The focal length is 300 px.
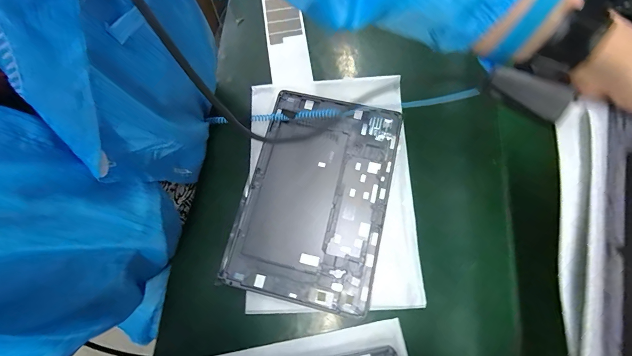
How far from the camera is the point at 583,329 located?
0.824 feet

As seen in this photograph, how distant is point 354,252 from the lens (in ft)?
1.16

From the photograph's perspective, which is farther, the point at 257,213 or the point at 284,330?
the point at 257,213

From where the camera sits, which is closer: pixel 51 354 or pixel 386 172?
pixel 51 354

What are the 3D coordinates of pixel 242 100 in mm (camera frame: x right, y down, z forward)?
(-101, -107, 420)

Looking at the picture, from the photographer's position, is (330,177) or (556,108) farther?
(330,177)

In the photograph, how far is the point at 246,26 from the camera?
46.2cm

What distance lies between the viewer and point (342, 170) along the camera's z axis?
38.4cm

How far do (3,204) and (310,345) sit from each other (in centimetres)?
28.9

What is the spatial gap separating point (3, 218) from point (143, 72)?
0.12 metres

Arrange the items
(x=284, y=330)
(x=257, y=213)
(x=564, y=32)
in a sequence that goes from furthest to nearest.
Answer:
(x=257, y=213) → (x=284, y=330) → (x=564, y=32)

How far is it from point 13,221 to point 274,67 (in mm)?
343

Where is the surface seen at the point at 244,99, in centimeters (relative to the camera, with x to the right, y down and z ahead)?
(-9.9, -10.9, 42.1)

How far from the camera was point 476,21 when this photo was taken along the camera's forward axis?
257 millimetres

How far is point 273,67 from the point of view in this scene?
43.2 centimetres

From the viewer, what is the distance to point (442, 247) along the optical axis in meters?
0.36

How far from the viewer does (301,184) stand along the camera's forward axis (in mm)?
379

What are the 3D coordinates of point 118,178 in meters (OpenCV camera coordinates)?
(-0.141, 0.000, 0.216)

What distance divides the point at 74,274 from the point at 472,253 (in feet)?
1.21

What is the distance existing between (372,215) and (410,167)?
3.15 inches

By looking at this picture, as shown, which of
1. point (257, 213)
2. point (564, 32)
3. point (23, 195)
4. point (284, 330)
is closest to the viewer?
point (23, 195)

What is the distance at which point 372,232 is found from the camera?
0.36 m

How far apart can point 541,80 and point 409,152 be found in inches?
6.11
